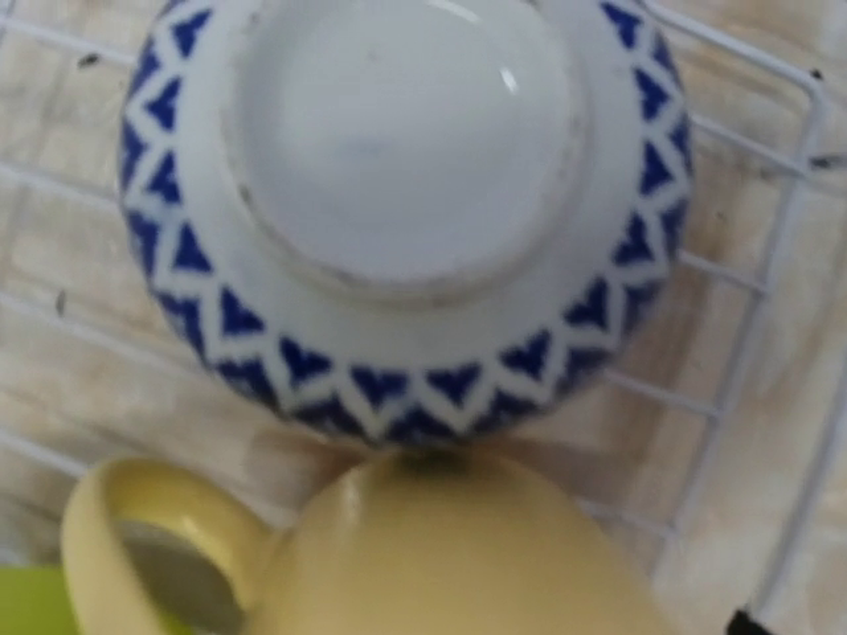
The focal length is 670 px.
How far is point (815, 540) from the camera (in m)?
0.168
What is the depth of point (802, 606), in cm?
16.9
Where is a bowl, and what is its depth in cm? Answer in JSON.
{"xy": [404, 211], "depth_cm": 9.1}
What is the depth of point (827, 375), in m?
0.165
